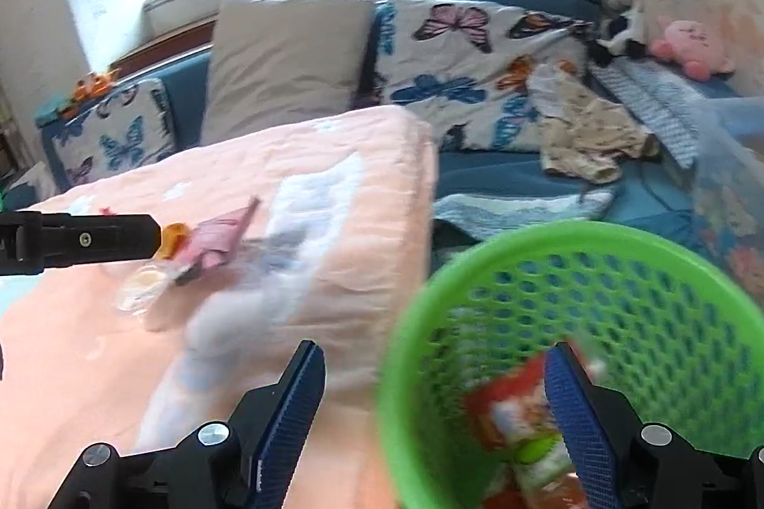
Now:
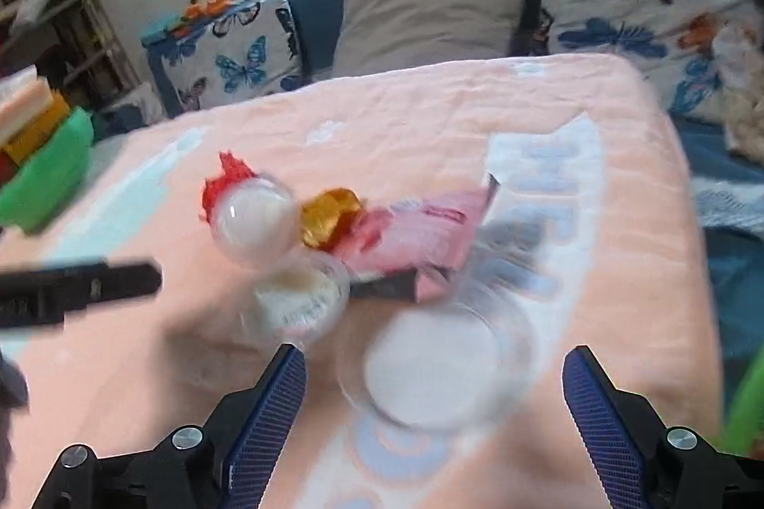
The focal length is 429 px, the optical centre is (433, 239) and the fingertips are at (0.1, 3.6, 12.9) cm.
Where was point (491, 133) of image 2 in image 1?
[285, 176]
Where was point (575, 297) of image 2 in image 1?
[316, 268]
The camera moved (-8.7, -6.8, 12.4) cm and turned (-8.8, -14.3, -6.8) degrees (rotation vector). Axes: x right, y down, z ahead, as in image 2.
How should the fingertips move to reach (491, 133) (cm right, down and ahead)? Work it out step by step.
Match in image 1: (285, 176)
Lens distortion: too large to triangulate
Depth by eye ≈ 35.5 cm
Right of the camera ≈ 4.9 cm
Down from the camera ≈ -9.0 cm
Offset = (right, down, depth) - fingertips = (4.9, -9.0, 35.5) - (0.1, 3.6, 12.9) = (4.8, -12.6, 22.6) cm
Between the fingers? no
